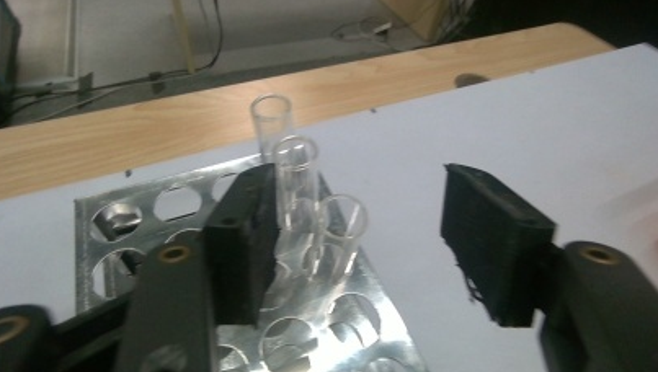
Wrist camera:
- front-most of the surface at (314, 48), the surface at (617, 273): The surface at (617, 273)
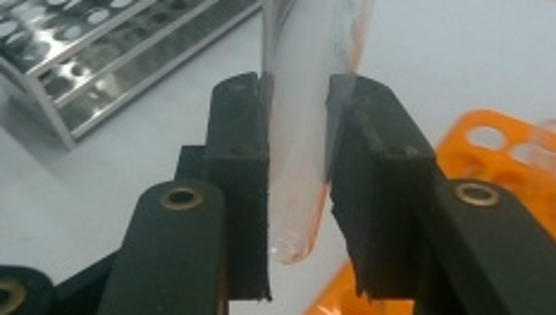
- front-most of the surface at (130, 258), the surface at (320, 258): The surface at (130, 258)
